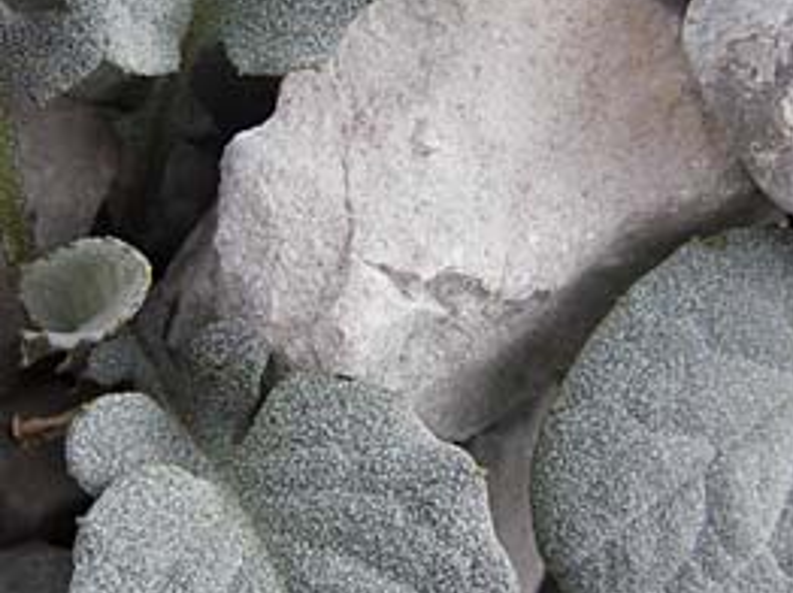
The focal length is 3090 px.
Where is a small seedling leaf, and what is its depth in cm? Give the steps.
Location: (83, 294)
Opposite edges: (22, 340), (140, 252)
Size in the image = sqrt((140 - 22)^2 + (340 - 252)^2) = 147 px
Real size: about 1.2 cm
Depth = focal length * real size / size in the image = 3090 * 1.2 / 147 = 25.2 cm
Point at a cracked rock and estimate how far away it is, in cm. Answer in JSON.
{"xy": [473, 158], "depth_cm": 26.2}
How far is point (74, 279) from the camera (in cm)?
26.1
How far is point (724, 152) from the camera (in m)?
0.268
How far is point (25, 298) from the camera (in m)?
0.262
